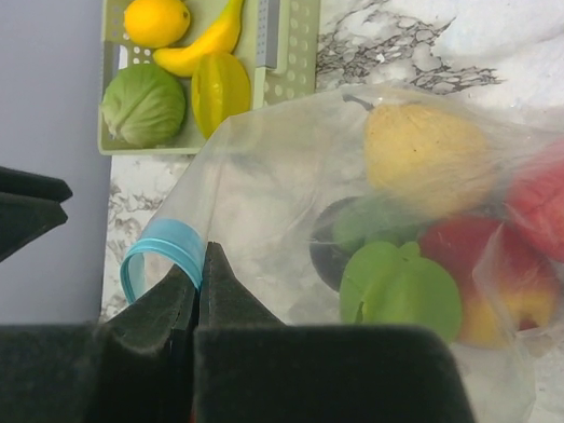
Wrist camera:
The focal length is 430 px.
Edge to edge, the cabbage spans 3.8 inches.
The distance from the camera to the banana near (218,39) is 17.6 inches.
